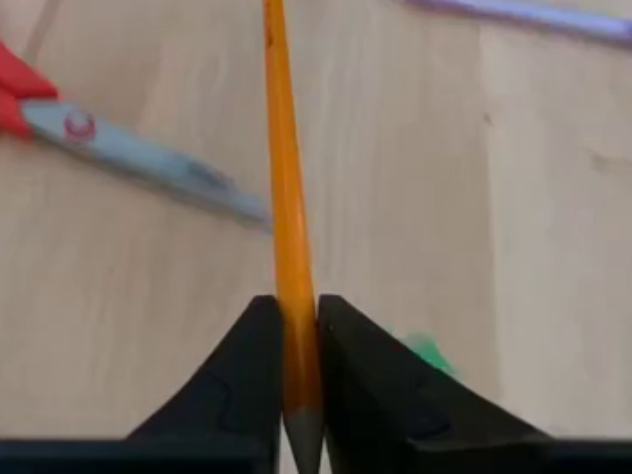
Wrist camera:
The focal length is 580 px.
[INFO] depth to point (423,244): 22.1 cm.
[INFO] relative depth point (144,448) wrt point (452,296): -18.1 cm.
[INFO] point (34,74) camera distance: 20.0 cm.
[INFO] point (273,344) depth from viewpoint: 8.4 cm.
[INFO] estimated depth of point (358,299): 20.5 cm.
